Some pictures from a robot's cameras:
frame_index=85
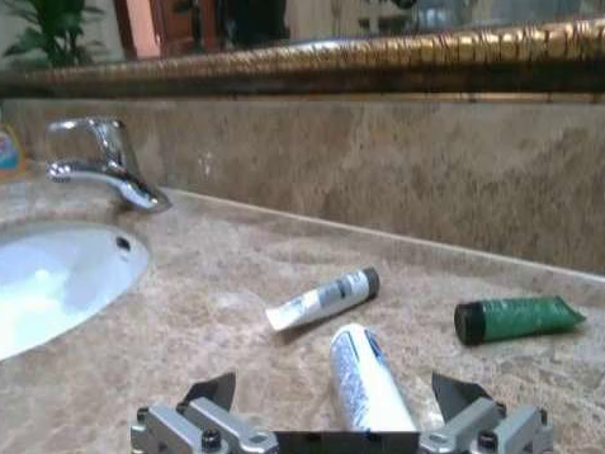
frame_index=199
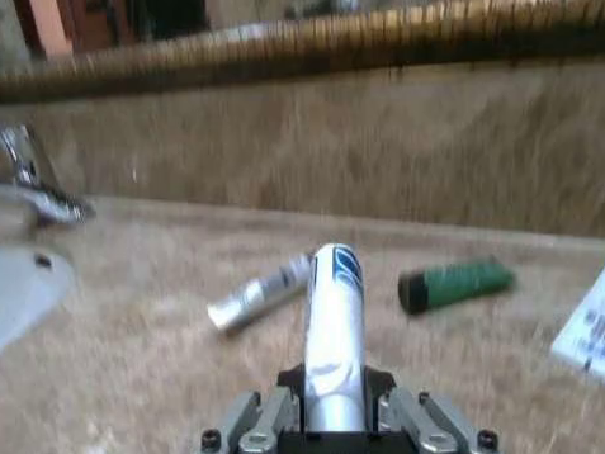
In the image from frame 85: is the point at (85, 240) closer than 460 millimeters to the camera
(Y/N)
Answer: N
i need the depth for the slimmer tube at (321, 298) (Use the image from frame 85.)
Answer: 382 millimeters
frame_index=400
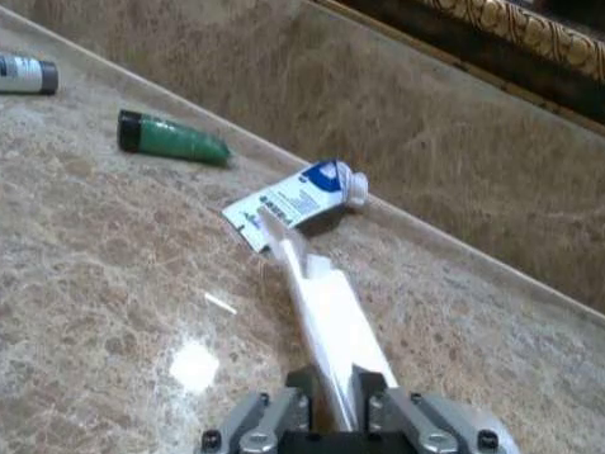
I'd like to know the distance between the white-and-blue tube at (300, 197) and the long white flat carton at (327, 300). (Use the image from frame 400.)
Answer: 124 millimeters
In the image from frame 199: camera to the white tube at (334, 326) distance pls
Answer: 229 millimeters
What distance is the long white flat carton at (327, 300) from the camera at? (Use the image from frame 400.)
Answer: 247 millimeters
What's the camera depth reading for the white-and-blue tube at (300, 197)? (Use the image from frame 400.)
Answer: 357 millimeters
